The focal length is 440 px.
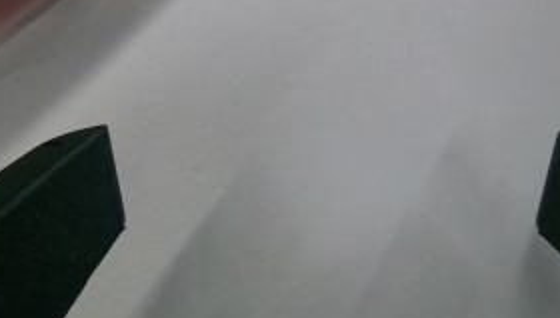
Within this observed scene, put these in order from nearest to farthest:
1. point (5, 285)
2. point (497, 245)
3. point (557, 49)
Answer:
point (5, 285), point (497, 245), point (557, 49)

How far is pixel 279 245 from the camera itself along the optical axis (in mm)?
120

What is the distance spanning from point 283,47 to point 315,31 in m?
0.013

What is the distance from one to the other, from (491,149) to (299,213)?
6.0cm

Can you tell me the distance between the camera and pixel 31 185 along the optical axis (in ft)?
0.223

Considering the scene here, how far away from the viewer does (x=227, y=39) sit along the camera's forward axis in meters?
0.154

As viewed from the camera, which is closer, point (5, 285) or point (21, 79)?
point (5, 285)

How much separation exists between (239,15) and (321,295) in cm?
10.2

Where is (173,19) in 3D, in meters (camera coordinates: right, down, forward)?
(-0.039, -0.052, 0.161)

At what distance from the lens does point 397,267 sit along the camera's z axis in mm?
113

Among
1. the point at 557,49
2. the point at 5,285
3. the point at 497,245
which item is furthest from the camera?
the point at 557,49

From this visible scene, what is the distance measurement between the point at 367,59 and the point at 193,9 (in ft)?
0.222

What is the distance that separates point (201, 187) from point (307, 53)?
58 millimetres

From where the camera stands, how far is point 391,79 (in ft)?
0.458

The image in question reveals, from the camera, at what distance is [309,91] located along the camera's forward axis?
141mm

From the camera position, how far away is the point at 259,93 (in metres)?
0.143

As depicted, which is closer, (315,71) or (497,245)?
(497,245)

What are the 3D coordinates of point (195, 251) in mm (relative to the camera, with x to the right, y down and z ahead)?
(-23, 25, 122)

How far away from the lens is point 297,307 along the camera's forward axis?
0.112 m

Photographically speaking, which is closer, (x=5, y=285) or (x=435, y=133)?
(x=5, y=285)

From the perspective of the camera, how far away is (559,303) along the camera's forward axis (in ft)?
0.345

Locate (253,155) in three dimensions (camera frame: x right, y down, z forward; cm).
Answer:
(-0.8, -0.1, 13.3)

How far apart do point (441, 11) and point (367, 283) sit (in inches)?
3.89
